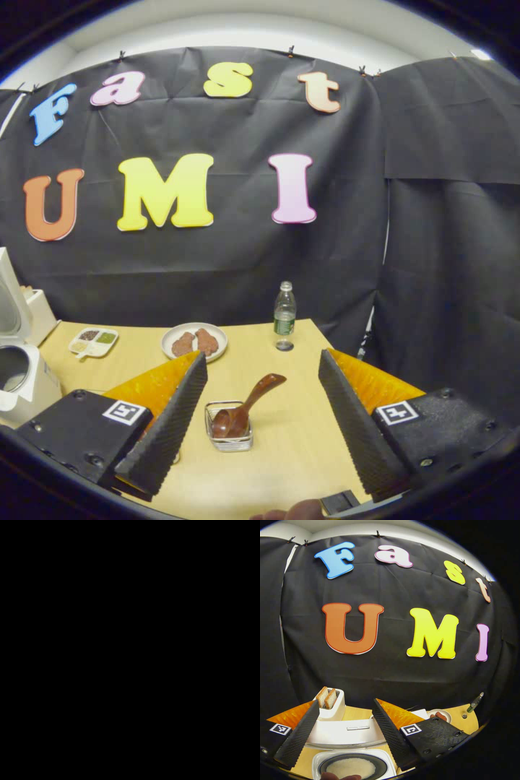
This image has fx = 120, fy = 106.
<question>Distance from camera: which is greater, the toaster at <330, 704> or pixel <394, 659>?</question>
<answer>Pixel <394, 659></answer>
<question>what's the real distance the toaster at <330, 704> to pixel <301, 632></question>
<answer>0.478 m</answer>
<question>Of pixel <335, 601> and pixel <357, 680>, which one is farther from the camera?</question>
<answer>Pixel <357, 680></answer>
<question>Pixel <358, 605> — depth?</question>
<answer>0.540 m</answer>
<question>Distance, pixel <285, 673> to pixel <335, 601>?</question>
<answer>0.571 m</answer>
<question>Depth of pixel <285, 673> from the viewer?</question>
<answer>0.457 m</answer>
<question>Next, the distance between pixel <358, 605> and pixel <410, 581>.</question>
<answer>0.348 m</answer>
